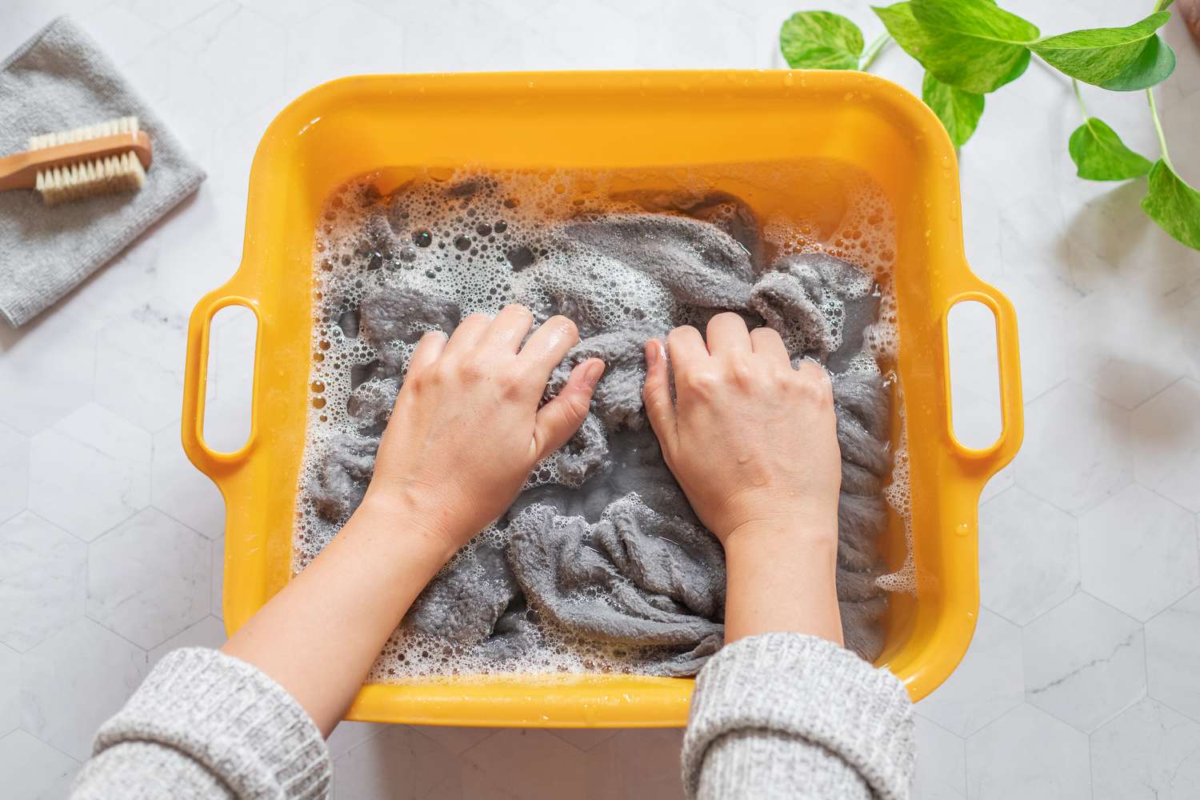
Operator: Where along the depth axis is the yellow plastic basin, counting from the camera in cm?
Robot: 72.2
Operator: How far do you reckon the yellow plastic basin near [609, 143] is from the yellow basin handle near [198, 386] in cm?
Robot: 27.3
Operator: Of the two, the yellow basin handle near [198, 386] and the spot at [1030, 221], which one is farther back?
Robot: spot at [1030, 221]
